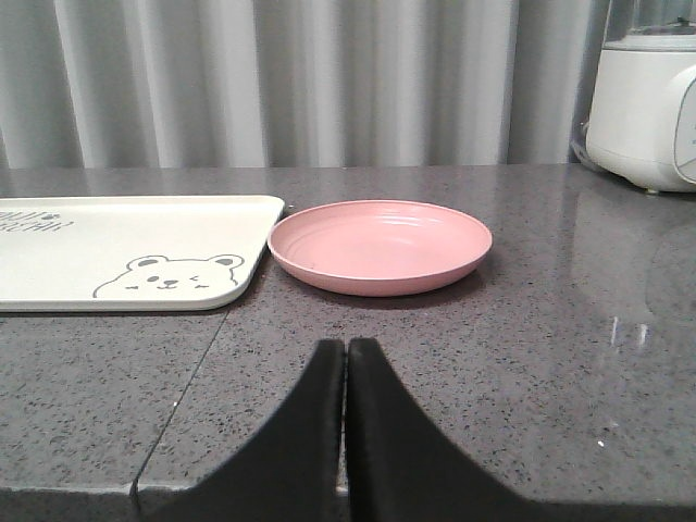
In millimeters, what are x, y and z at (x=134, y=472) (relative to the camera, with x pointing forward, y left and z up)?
(261, 102, -109)

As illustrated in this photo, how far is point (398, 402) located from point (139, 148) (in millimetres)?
893

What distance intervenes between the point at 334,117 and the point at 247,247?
0.378 meters

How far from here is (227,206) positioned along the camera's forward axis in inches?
24.71

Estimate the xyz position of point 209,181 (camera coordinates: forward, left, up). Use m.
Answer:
(0.772, 0.197, 0.092)

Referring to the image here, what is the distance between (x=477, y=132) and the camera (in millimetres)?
838

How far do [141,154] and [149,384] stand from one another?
0.650 meters

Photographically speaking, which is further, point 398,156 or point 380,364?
point 398,156

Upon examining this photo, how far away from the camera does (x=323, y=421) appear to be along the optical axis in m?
0.083

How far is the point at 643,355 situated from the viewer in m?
0.343

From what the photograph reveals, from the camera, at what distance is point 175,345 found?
365mm

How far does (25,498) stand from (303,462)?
0.252 m

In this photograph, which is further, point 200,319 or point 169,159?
point 169,159

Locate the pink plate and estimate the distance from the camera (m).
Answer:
(381,248), 0.501 m

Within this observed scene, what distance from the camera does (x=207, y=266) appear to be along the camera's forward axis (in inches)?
18.60

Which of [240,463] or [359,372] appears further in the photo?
[359,372]

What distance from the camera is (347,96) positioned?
82.2 centimetres

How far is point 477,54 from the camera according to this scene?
798 millimetres
